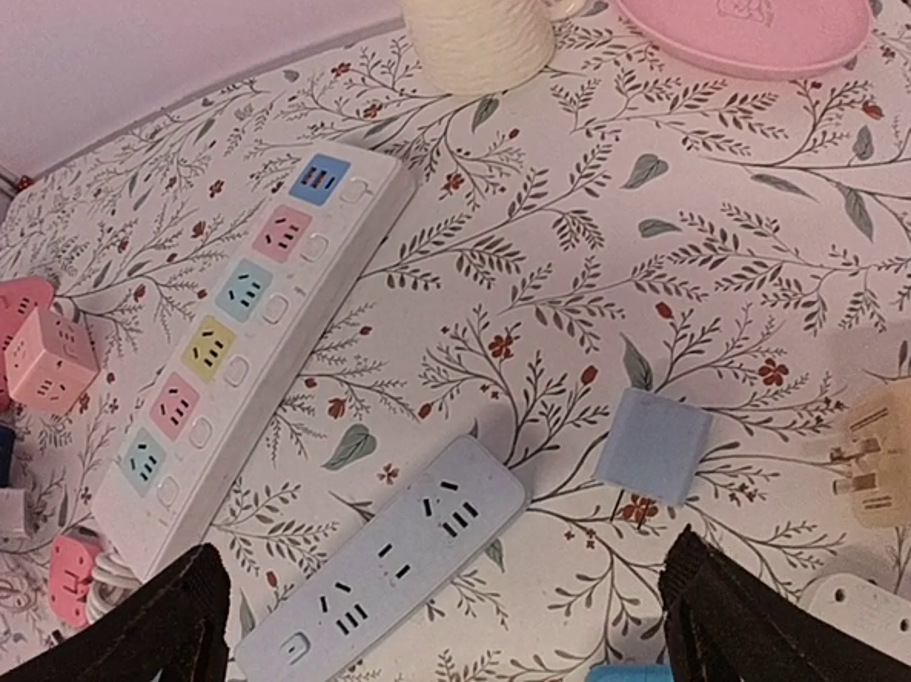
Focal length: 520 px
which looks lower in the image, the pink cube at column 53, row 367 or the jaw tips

the jaw tips

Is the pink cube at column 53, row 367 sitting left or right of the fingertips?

left

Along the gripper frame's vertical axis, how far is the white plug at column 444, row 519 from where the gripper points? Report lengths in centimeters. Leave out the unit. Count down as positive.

8.5

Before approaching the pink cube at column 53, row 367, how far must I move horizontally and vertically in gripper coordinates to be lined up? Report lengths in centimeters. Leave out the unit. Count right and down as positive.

(-30.0, 9.4)

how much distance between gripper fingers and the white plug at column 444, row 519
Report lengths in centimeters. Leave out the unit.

12.6

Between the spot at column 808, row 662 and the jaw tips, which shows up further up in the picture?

the jaw tips

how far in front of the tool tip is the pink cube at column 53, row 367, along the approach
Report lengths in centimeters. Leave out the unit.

21.8

